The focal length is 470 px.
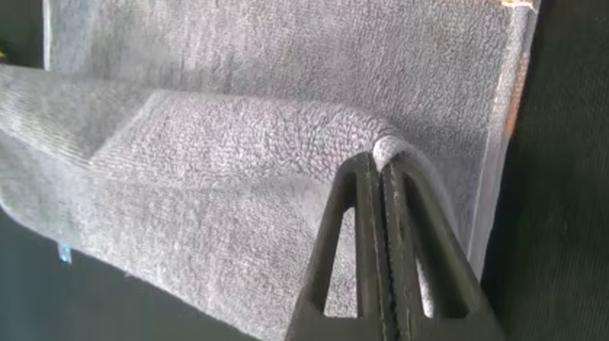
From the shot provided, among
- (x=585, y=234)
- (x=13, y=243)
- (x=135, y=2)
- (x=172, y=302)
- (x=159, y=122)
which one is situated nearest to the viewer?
(x=585, y=234)

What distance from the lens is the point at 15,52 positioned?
0.396 m

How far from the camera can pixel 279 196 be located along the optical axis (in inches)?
8.59

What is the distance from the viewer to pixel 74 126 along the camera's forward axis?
248 millimetres

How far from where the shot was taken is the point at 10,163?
0.324m

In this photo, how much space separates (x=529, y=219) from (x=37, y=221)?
32.4 cm

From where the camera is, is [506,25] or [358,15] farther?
[358,15]

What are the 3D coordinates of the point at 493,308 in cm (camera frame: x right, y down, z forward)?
(7.7, 5.6, 18.5)

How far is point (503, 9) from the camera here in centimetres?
17.0

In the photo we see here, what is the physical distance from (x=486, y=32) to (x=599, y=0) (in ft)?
0.125

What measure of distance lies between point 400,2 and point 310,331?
152 millimetres

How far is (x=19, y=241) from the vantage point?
43.7cm

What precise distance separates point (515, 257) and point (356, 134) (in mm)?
81

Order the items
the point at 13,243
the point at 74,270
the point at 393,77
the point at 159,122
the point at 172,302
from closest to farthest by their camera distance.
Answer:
1. the point at 393,77
2. the point at 159,122
3. the point at 172,302
4. the point at 74,270
5. the point at 13,243

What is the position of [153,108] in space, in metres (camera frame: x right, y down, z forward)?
(-0.072, -0.030, 0.232)

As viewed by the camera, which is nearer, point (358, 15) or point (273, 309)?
point (358, 15)

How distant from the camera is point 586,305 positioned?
0.165 m

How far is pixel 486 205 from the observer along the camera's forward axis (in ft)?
0.589

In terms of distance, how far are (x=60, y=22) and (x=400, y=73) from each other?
263mm

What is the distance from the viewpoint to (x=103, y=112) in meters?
0.245

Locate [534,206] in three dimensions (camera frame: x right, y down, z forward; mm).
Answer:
(88, 14, 173)

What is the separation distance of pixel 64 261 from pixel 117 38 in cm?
19.7
